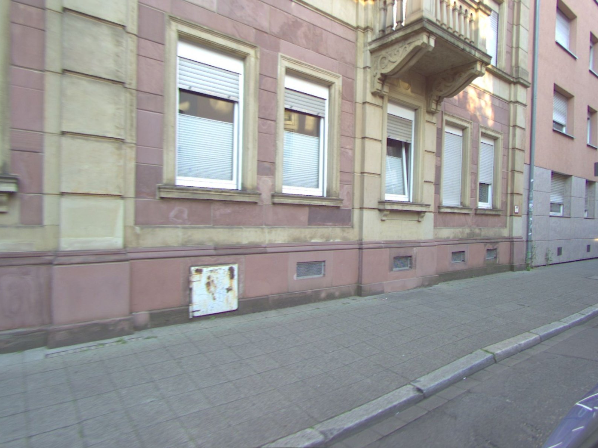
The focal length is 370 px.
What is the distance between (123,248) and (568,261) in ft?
46.7

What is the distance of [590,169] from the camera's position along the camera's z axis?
14306mm

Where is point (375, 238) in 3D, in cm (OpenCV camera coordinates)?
(137, 24, 675)

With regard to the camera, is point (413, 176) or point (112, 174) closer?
point (112, 174)

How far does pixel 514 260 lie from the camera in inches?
409

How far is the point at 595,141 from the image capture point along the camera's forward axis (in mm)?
15181

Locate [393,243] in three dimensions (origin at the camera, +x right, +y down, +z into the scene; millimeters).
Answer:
(1757, 351, 6977)

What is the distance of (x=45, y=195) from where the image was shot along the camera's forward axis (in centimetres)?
376

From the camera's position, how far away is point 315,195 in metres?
5.96

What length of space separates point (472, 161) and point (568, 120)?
7.22 m

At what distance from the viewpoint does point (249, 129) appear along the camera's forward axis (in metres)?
5.25

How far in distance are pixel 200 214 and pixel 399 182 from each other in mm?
4418

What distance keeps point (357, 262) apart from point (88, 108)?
457 cm

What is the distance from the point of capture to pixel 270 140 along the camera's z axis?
550 cm

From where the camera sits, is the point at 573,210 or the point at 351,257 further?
the point at 573,210

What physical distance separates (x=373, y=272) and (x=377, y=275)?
120 mm

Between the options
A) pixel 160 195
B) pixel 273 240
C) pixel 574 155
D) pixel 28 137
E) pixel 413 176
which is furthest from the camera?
pixel 574 155

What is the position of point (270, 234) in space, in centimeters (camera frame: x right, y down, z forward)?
(-42, 15, 546)

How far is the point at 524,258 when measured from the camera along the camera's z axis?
1067 cm

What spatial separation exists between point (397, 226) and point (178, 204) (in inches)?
166

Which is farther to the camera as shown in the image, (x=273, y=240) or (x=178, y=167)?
(x=273, y=240)

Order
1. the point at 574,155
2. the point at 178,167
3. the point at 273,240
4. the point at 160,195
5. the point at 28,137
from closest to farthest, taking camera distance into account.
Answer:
the point at 28,137 < the point at 160,195 < the point at 178,167 < the point at 273,240 < the point at 574,155

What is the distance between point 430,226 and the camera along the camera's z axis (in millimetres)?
7827
